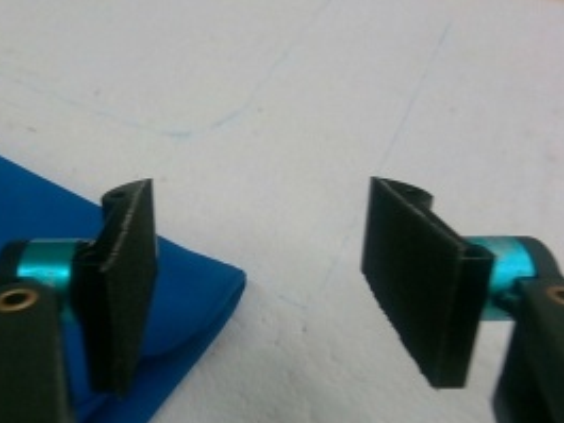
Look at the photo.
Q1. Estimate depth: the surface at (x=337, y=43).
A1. Roughly 26.3 centimeters.

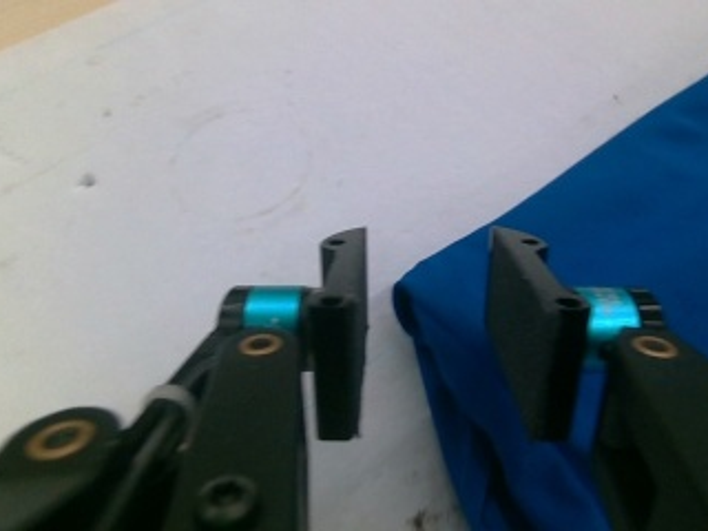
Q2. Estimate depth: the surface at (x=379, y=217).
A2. Roughly 15.8 centimeters.

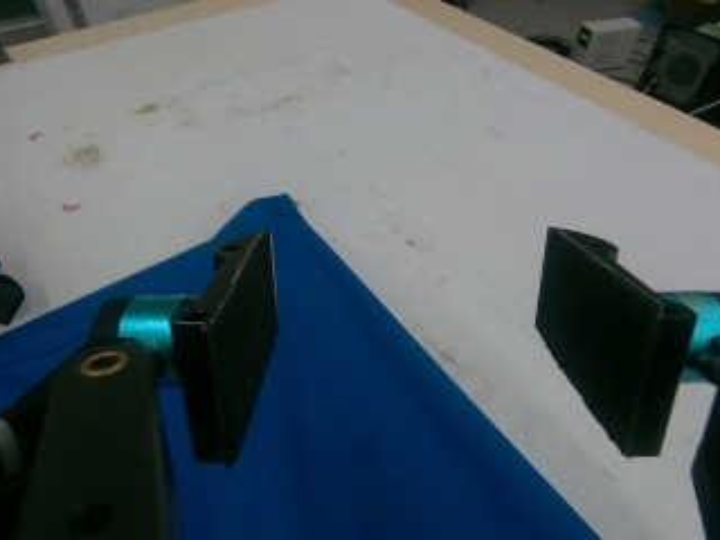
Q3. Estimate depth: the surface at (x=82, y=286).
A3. Roughly 25.4 centimeters.

